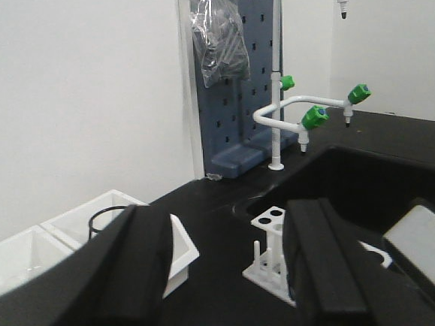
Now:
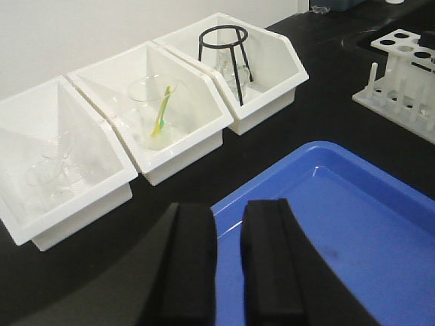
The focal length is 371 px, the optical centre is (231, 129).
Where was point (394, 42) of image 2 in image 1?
[270, 220]
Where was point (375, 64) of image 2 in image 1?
[257, 242]
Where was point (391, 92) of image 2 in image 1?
[276, 266]
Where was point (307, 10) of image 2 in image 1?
[203, 177]
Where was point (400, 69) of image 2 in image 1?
[279, 243]
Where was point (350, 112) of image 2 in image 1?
[241, 288]
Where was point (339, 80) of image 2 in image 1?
[231, 252]
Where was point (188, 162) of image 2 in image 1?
out of view
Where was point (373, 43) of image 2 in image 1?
[253, 222]
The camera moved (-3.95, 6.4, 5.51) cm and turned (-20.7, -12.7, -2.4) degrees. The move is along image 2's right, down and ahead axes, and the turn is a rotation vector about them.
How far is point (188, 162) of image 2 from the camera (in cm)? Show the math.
In image 1: out of view, so can't triangulate
Estimated depth ~ 56.0 cm
